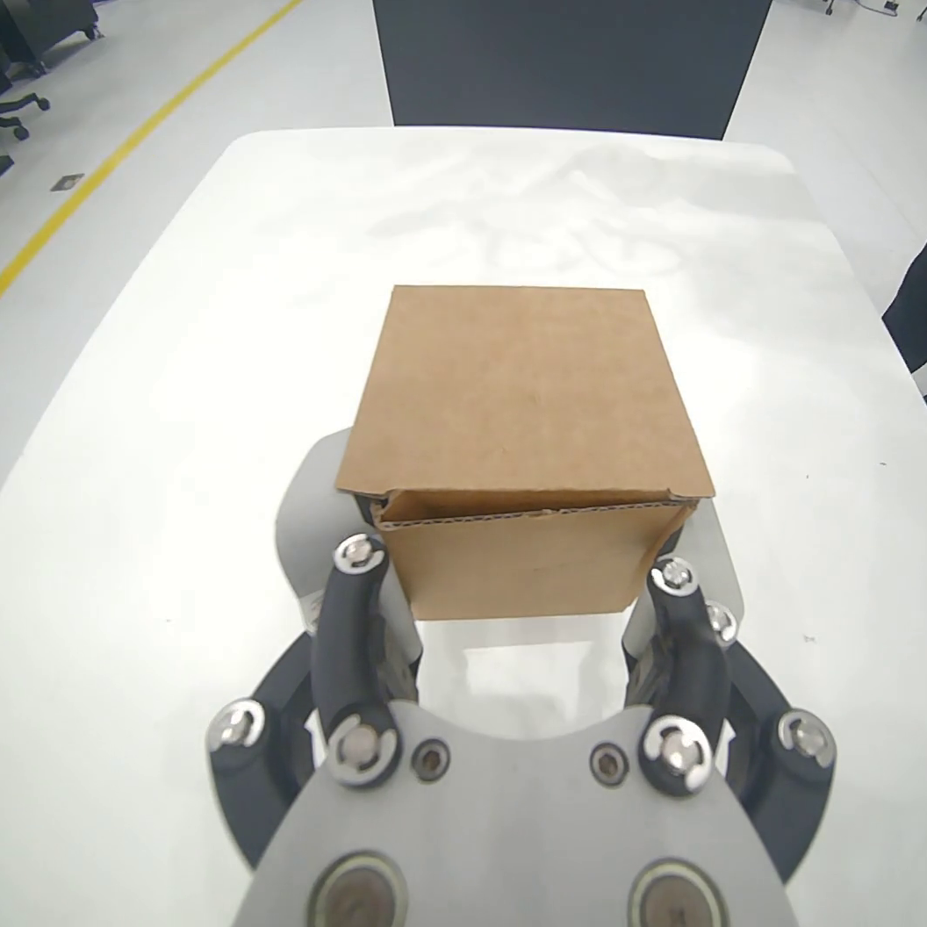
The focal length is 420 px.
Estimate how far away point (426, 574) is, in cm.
11.2
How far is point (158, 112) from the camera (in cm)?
189.1
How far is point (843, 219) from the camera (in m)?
1.58
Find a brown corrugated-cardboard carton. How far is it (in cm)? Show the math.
Pixel: (526, 449)
Opposite edges: (346, 452), (700, 452)
Span in pixels = 700 - 346 = 354 px
Actual span ~ 8.4 cm
Depth = focal length * actual span / span in pixels = 420 * 8.4 / 354 = 10.0 cm
